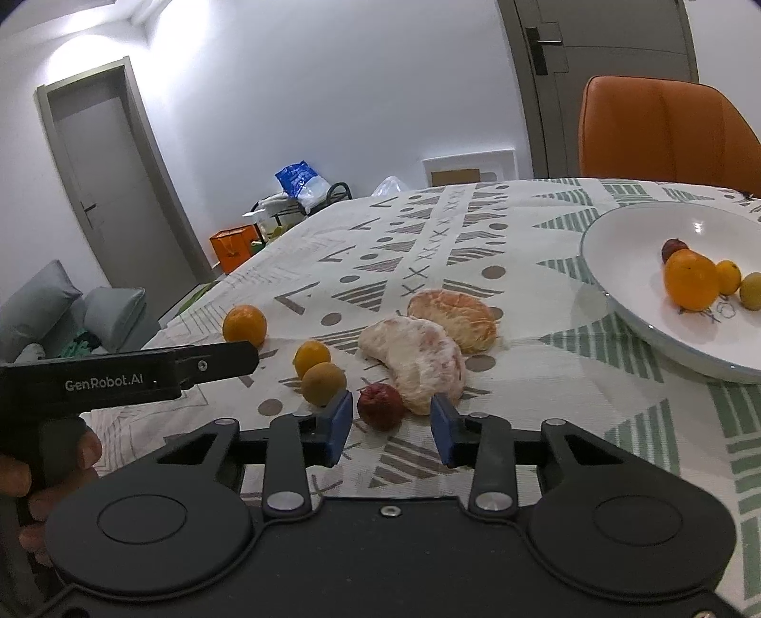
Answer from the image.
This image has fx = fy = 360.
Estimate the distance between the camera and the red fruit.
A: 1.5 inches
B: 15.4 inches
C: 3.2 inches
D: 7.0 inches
D
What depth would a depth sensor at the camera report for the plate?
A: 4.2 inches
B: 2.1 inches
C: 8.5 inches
C
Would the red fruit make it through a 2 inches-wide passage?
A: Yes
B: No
A
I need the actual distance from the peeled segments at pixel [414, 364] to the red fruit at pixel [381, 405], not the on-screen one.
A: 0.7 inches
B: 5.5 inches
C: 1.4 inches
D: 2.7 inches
C
